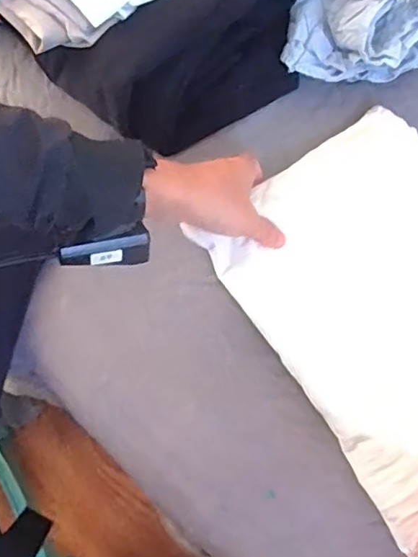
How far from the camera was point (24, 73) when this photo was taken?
1.890ft

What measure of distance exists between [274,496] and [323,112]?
35.6cm

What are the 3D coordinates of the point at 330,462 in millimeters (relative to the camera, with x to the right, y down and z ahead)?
(96, 144, 497)

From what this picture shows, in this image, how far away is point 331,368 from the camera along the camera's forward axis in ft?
1.598

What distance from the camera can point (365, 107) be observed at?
1.875 feet

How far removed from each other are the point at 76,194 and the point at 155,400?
0.722 ft

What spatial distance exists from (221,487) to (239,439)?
40 mm

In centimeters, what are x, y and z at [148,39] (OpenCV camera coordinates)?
(-5.4, -21.1, 46.7)

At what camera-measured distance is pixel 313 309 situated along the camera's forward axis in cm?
50.0

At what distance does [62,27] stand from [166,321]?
0.278 metres

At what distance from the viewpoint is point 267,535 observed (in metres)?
0.494

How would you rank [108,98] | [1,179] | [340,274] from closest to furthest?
1. [1,179]
2. [108,98]
3. [340,274]

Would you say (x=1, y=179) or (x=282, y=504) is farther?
(x=282, y=504)

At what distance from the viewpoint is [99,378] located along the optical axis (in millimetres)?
504

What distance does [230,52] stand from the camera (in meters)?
0.528

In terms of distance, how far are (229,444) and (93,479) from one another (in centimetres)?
42.2

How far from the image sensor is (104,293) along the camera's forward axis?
20.41 inches

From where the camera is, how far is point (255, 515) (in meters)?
0.496

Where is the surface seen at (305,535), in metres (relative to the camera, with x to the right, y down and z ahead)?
(0.073, 0.198, 0.492)

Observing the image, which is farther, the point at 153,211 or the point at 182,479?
the point at 182,479

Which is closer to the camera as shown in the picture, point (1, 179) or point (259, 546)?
point (1, 179)

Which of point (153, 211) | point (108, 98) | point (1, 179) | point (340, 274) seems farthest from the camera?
point (340, 274)

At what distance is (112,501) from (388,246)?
0.550m
